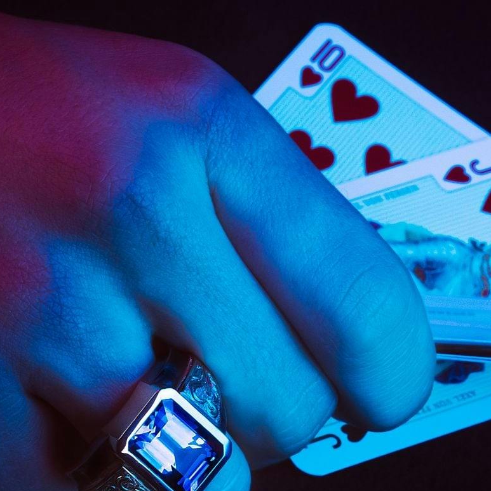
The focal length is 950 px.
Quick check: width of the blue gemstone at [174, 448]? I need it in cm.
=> 1.2 centimetres
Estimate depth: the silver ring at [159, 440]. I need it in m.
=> 0.140 metres
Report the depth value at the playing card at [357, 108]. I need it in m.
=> 0.238 metres
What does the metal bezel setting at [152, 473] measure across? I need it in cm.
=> 1.5 centimetres
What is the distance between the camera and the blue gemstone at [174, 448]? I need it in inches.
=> 5.5 inches
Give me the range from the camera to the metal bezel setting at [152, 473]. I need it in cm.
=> 13.9 centimetres
